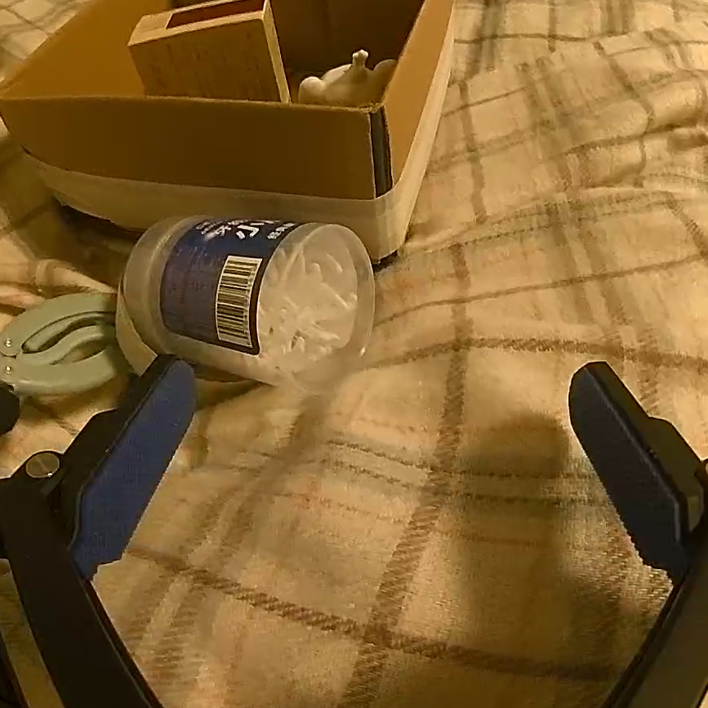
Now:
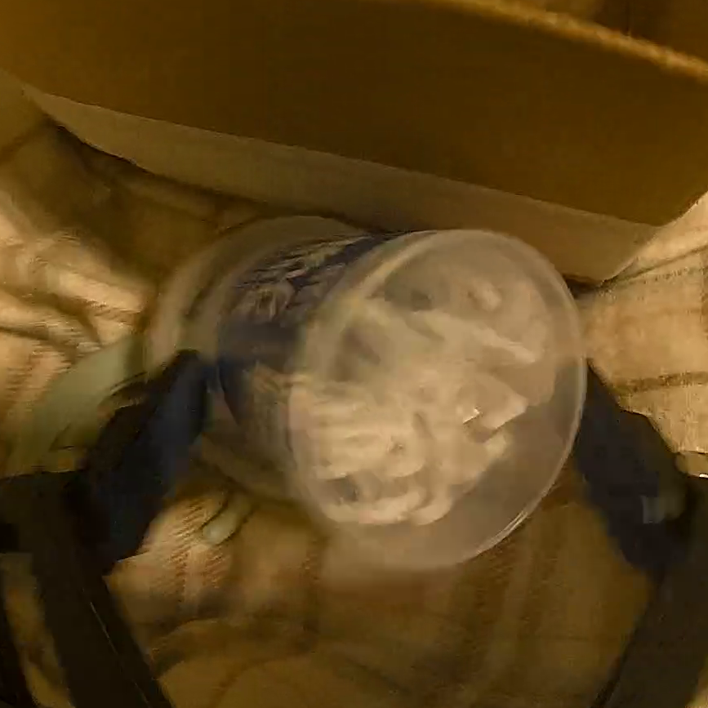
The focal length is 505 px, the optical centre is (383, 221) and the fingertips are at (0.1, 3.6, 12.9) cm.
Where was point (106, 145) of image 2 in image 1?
[90, 208]
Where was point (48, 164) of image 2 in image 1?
[52, 228]
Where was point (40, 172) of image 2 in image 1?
[47, 232]
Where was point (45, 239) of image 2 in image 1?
[55, 259]
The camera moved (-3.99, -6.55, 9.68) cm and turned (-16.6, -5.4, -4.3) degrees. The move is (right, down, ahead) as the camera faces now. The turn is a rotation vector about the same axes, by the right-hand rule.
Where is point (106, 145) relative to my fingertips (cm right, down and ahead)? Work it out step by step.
Match in image 1: (90, 208)
Lens distortion: significant, but it mostly cancels in the depth
Without the rotation = (90, 208) rotated by (16.6, 5.4, 4.3) degrees = (144, 40)
Shift in y = 40 - 145 = -105 px
Pixels from centre = 40 - 221 = -181 px
Depth = (focal length × move down - pixels from centre × move ahead) / shift = (505 × (-6.55) - (-181) × 9.68) / (-105) = (-3307.75 - (-1752.08)) / (-105) = -1555.67 / (-105) = 14.8 cm
Right of the camera ≈ -9.2 cm
Down from the camera ≈ -2.5 cm
Offset = (right, down, depth) - fingertips = (-9.2, -2.5, 14.8) - (0.1, 3.6, 12.9) = (-9.3, -6.1, 1.9) cm
Between the fingers? no
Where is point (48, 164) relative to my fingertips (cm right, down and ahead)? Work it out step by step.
Match in image 1: (52, 228)
Lens distortion: significant, but it mostly cancels in the depth
Without the rotation = (52, 228) rotated by (16.6, 5.4, 4.3) degrees = (109, 59)
Shift in y = 59 - 164 = -105 px
Pixels from centre = 59 - 221 = -162 px
Depth = (focal length × move down - pixels from centre × move ahead) / shift = (505 × (-6.55) - (-162) × 9.68) / (-105) = (-3307.75 - (-1568.16)) / (-105) = -1739.59 / (-105) = 16.6 cm
Right of the camera ≈ -13.2 cm
Down from the camera ≈ -2.2 cm
Offset = (right, down, depth) - fingertips = (-13.2, -2.2, 16.6) - (0.1, 3.6, 12.9) = (-13.3, -5.8, 3.7) cm
Between the fingers? no
